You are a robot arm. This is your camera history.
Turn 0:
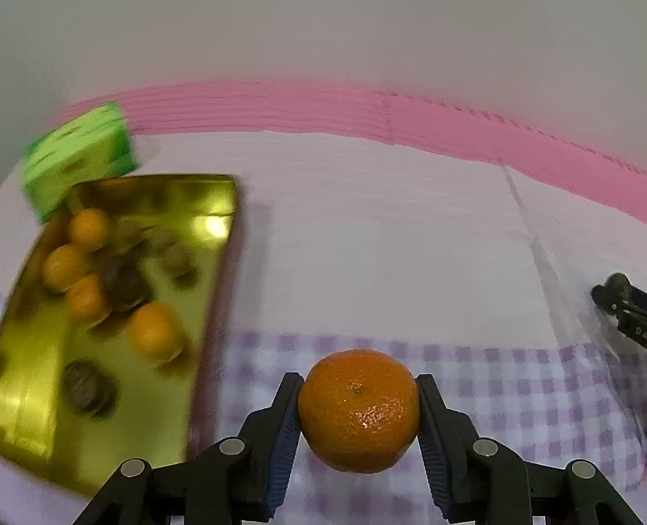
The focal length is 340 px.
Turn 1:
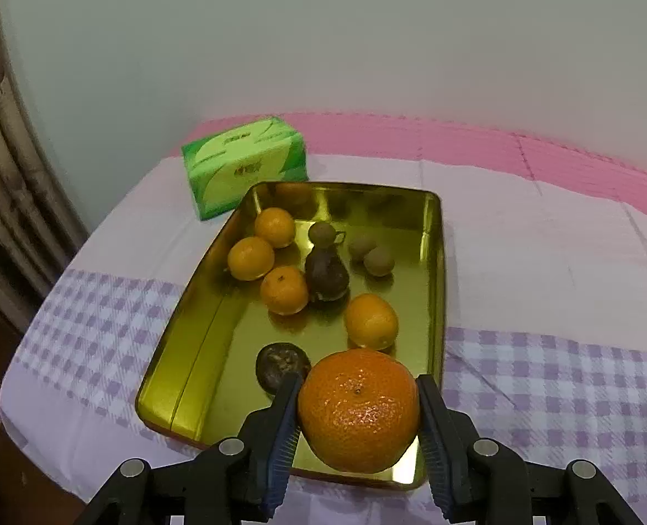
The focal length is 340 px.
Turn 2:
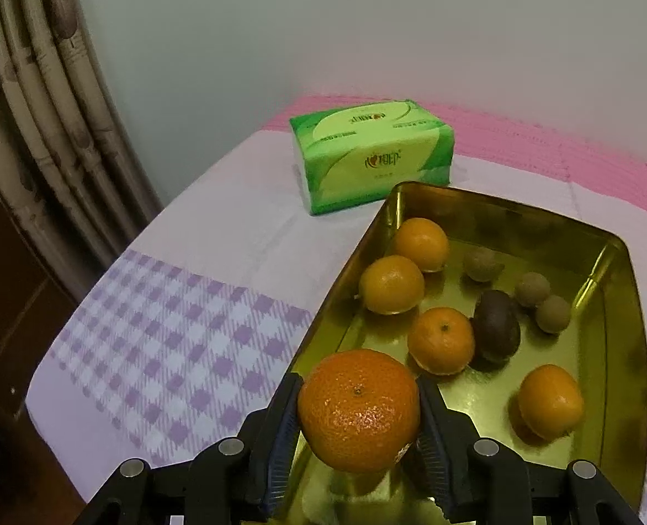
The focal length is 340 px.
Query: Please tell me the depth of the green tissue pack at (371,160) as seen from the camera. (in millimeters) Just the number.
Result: 270
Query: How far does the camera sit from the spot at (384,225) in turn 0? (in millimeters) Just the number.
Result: 298
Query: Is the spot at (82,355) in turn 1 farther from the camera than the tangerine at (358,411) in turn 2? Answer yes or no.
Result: Yes
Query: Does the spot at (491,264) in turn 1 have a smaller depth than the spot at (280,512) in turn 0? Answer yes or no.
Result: No
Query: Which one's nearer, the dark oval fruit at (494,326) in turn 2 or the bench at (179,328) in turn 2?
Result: dark oval fruit
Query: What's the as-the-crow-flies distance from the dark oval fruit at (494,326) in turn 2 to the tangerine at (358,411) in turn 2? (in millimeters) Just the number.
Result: 110
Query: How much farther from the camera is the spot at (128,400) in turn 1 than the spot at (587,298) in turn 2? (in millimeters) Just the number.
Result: 30
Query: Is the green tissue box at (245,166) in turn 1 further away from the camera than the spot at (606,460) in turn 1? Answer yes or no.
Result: Yes
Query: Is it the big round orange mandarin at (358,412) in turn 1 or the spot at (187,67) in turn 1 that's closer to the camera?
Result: big round orange mandarin at (358,412) in turn 1
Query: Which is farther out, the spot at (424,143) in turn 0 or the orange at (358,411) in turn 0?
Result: spot at (424,143) in turn 0
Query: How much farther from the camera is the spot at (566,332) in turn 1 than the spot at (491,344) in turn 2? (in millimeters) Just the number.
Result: 59
